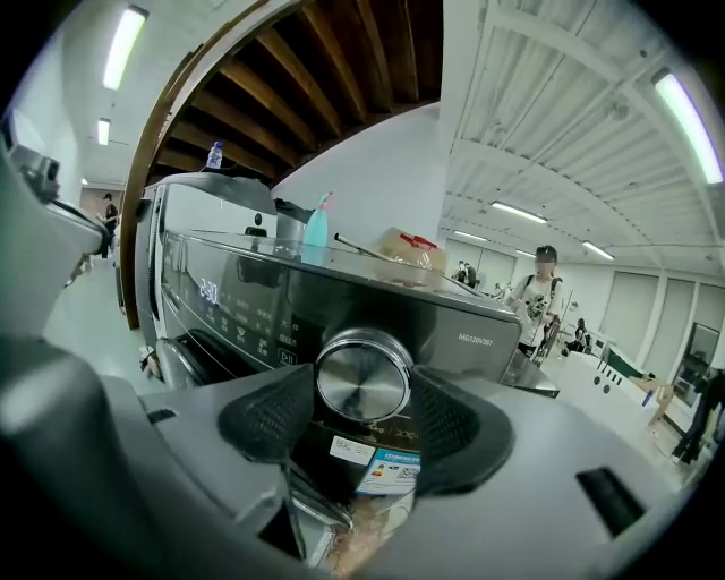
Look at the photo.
<question>The spot at pixel <278, 306> vs the spot at pixel <297, 146>, which is nearer the lens?</question>
<answer>The spot at pixel <278, 306></answer>
<question>The spot at pixel <417, 177> vs the spot at pixel <466, 327>, which is nearer the lens?</question>
<answer>The spot at pixel <466, 327></answer>
<question>The spot at pixel <426, 304> vs the spot at pixel <418, 158>, which is nearer the lens?</question>
<answer>The spot at pixel <426, 304></answer>
